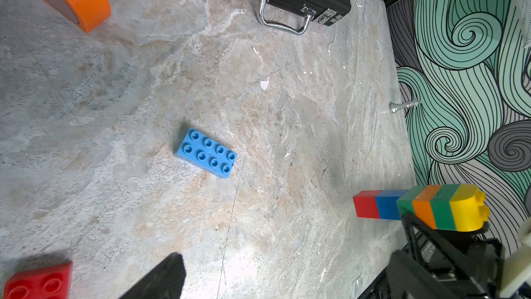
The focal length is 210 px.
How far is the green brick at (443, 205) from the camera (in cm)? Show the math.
True span ≈ 5.3 cm
Edge pixels: (442, 229), (445, 184)
Span in pixels = √((445 - 442)² + (229 - 184)²) = 45 px
Distance from the camera = focal length · true span / span in pixels = 210 · 5.3 / 45 = 24.7 cm
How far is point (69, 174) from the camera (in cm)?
18.2
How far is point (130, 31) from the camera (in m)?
0.226
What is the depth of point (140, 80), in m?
0.225
